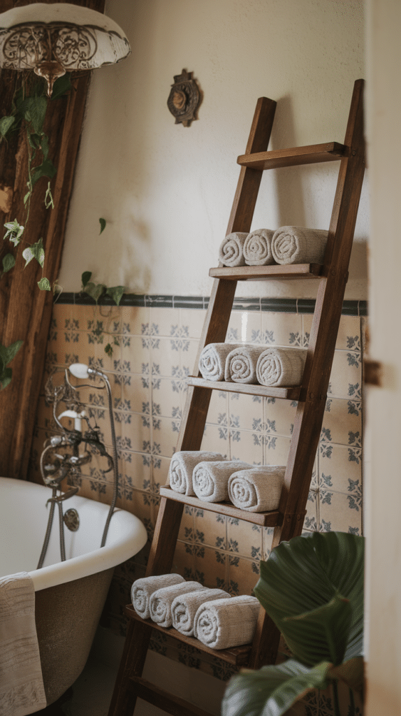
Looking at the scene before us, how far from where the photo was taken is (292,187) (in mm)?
1863

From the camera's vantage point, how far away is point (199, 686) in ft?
6.88

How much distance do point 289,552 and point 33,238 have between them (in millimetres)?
1869

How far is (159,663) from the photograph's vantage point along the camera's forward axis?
87.2 inches

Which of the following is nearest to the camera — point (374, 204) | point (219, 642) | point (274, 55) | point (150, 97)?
point (374, 204)

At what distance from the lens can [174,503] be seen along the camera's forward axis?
1.87 metres

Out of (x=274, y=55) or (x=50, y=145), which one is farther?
(x=50, y=145)

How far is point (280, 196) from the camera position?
6.22 feet

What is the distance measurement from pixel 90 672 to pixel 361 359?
1666 millimetres

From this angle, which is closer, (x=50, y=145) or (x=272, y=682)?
(x=272, y=682)

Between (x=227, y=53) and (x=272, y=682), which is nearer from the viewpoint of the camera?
(x=272, y=682)

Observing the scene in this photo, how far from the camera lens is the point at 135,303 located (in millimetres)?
2334

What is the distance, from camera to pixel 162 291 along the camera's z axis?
224 cm

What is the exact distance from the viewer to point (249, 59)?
6.40ft

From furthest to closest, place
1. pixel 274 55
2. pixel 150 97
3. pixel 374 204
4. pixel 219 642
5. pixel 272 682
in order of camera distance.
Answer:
pixel 150 97, pixel 274 55, pixel 219 642, pixel 272 682, pixel 374 204

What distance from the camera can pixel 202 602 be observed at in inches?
64.0

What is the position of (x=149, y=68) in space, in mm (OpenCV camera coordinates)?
(-194, -1093, 2275)

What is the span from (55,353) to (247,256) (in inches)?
51.4

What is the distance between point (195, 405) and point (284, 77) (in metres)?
1.05

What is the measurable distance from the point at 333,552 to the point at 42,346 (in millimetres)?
1864

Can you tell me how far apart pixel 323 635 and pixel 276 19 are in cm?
175

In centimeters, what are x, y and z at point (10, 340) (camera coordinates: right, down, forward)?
(-82, -7, 259)

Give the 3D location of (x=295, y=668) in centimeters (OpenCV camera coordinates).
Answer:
(14, 47, 90)
